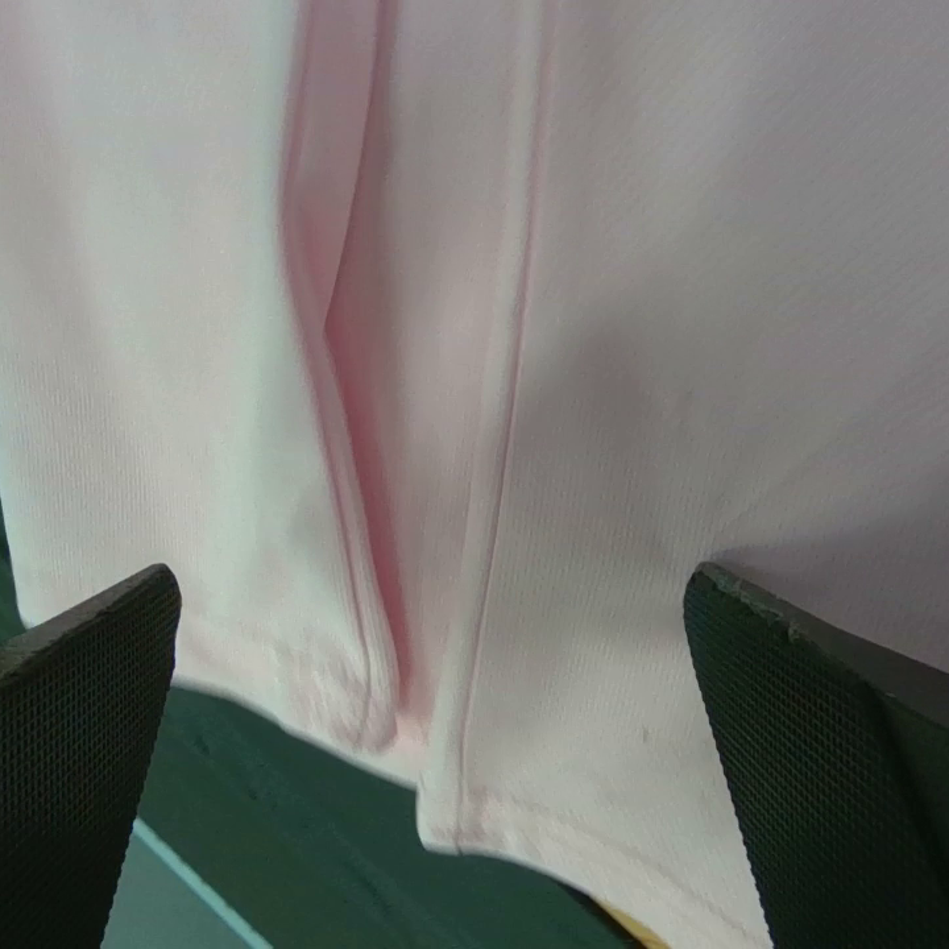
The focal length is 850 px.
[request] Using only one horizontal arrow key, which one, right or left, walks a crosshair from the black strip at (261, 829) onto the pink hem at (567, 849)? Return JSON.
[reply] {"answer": "right"}
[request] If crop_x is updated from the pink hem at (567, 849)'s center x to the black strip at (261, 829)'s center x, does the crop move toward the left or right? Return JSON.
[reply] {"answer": "left"}
